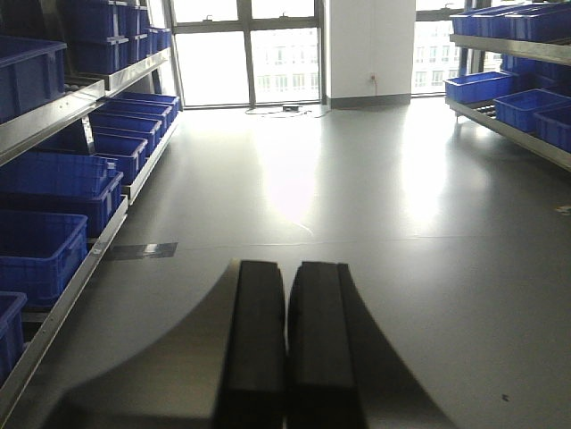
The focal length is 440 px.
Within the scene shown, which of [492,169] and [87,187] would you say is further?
[492,169]

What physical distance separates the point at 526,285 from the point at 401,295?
466 millimetres

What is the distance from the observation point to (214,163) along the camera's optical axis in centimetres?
286.8

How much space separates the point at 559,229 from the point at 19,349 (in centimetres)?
211.4

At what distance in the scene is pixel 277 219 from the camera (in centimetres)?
212.6

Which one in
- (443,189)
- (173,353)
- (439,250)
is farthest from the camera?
(443,189)

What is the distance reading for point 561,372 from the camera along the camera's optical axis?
1.330 m

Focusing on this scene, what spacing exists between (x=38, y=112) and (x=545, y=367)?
1.751 m

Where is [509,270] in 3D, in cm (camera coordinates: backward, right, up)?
(-172.5, 91.2, -29.2)

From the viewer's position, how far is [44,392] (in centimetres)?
136.0

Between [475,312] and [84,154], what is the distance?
5.738 feet

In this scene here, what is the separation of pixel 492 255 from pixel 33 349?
1680 millimetres

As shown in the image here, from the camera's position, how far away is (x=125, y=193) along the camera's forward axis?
2.192 metres

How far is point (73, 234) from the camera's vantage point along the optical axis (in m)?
1.575

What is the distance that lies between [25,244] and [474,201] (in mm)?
1980

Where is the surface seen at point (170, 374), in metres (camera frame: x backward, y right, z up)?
(-0.070, -0.016, -0.028)

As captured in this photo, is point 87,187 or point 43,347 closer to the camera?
point 43,347

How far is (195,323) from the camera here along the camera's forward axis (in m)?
0.088

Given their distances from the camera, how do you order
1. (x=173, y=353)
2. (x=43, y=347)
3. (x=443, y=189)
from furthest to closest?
1. (x=443, y=189)
2. (x=43, y=347)
3. (x=173, y=353)

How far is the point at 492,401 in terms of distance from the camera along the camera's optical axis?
124.6cm

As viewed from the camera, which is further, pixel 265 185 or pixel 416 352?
pixel 265 185

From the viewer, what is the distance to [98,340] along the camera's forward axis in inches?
61.23

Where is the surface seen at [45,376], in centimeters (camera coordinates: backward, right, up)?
(-141.2, -73.1, -57.7)
